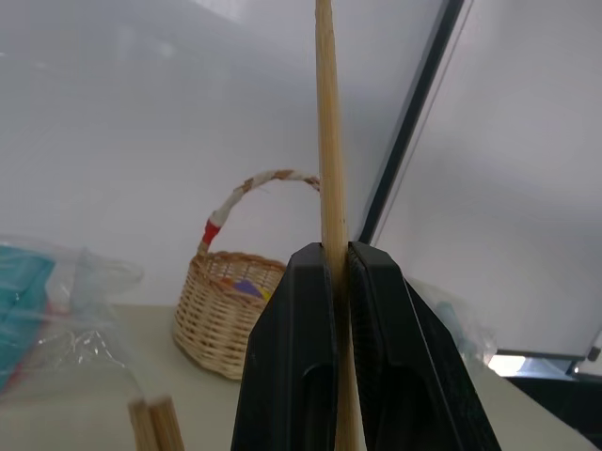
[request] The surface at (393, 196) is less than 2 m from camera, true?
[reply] Yes.
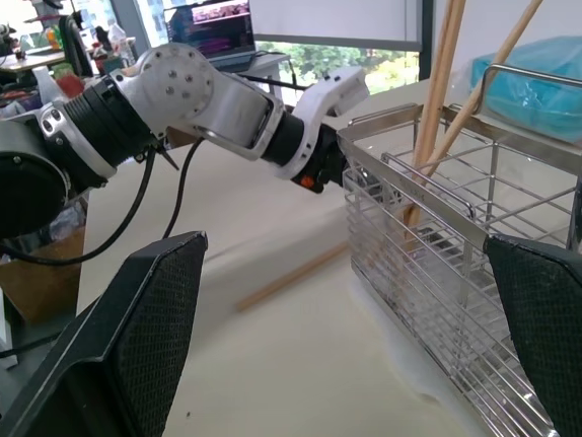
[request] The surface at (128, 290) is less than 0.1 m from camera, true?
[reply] Yes.
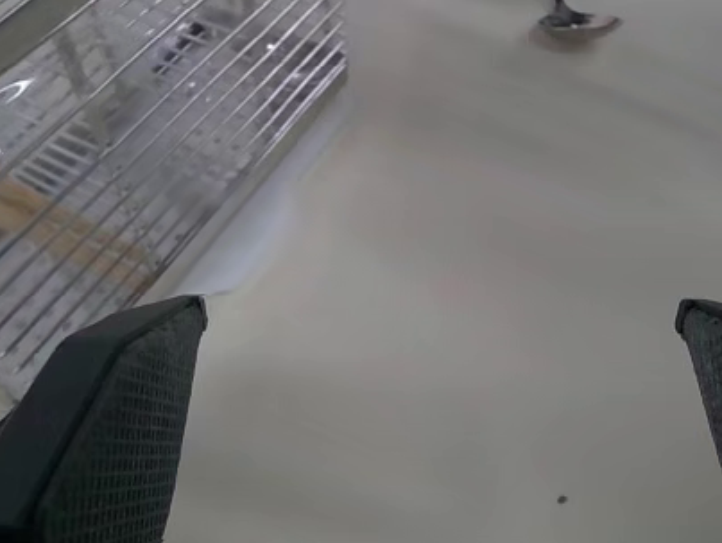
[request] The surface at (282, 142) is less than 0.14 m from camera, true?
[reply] No.
